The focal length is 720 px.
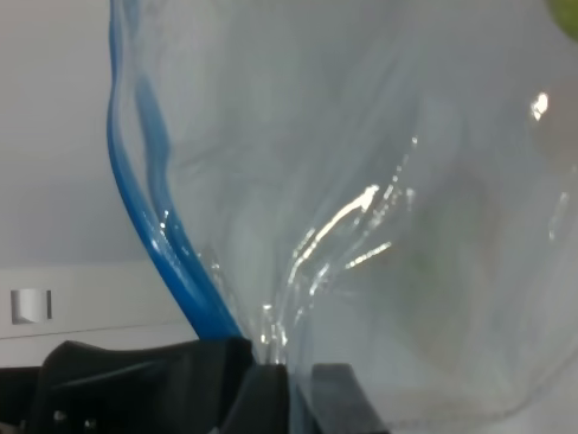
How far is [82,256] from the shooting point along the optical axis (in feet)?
3.46

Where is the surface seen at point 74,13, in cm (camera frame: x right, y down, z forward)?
(-22.7, -21.4, 76.9)

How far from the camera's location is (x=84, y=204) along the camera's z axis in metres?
0.98

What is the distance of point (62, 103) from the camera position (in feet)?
2.77

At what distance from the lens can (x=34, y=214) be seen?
97.2 centimetres

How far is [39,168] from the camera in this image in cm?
91.1

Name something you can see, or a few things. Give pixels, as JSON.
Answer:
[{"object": "blue strip", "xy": [152, 183]}]

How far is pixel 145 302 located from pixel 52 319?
192 millimetres

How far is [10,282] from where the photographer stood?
4.550ft

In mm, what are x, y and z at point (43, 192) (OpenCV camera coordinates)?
(-321, -32, 943)

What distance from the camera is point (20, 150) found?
34.72 inches

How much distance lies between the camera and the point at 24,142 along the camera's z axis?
87.6 cm
